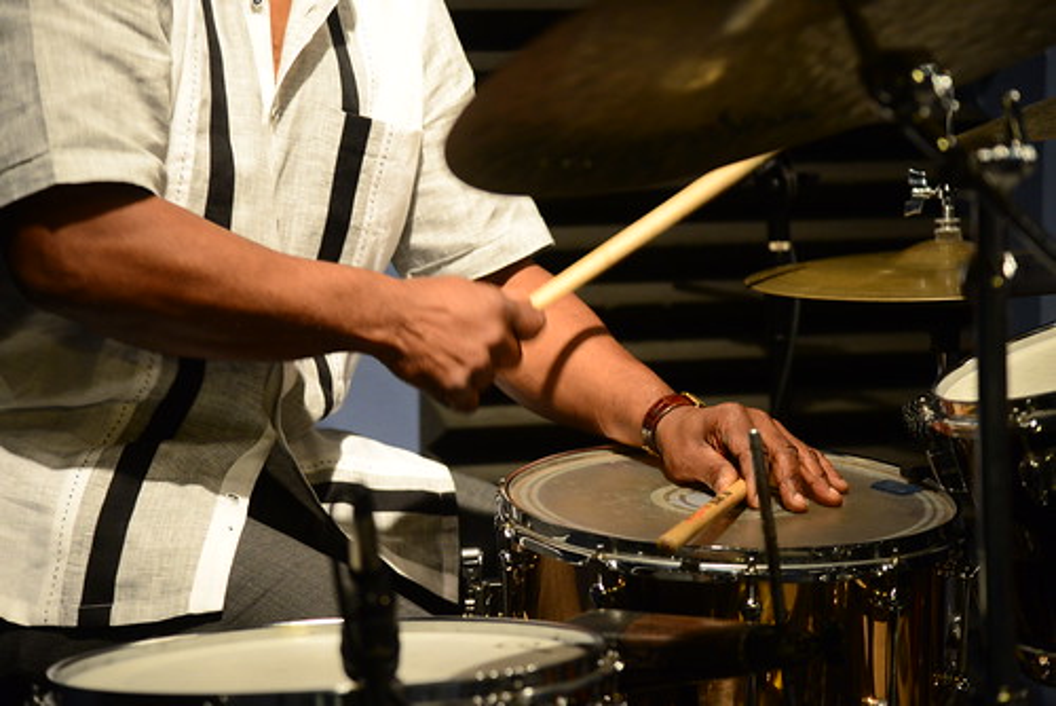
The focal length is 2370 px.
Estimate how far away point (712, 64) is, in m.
1.548
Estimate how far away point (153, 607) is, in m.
1.805
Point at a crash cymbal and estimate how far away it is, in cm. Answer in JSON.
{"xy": [875, 275], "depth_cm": 251.0}
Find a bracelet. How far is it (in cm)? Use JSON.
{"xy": [662, 413], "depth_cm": 201.6}
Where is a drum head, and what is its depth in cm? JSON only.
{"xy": [657, 504], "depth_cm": 190.9}
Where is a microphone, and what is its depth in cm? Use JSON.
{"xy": [700, 645], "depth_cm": 162.1}
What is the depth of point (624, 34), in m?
1.491
